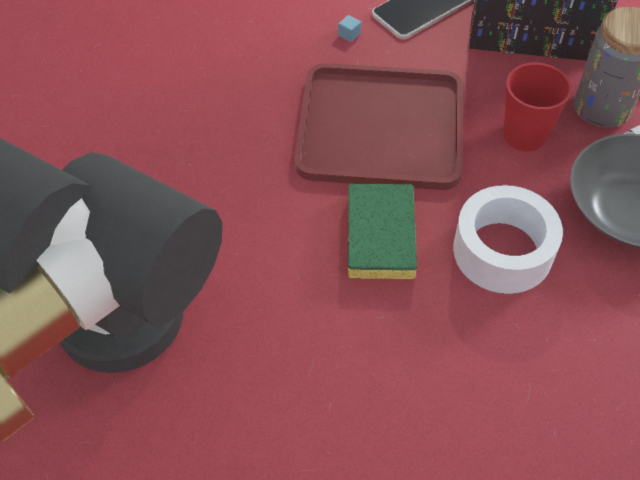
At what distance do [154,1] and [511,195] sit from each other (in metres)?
0.58

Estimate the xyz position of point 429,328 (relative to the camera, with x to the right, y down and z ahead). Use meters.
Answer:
(0.114, 0.092, 0.866)

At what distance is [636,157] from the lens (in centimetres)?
96.7

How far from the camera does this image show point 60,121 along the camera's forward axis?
3.400 ft

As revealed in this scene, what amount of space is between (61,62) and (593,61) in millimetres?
670

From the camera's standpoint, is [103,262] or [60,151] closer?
[103,262]

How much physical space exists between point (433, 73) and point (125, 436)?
57.9 cm

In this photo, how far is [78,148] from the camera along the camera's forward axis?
39.80 inches

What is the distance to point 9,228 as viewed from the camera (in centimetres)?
58.0

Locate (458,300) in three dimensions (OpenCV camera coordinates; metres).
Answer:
(0.147, 0.064, 0.884)

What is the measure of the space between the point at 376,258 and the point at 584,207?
245 millimetres

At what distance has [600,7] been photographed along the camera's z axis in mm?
1012

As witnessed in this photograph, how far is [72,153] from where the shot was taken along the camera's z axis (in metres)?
1.01

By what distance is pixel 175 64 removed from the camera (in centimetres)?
109.0

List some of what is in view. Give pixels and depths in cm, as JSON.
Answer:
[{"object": "tray", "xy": [381, 126], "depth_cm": 102.1}, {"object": "cube", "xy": [349, 28], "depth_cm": 109.3}]

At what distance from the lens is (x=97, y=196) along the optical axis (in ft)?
2.05

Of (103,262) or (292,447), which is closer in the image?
(103,262)
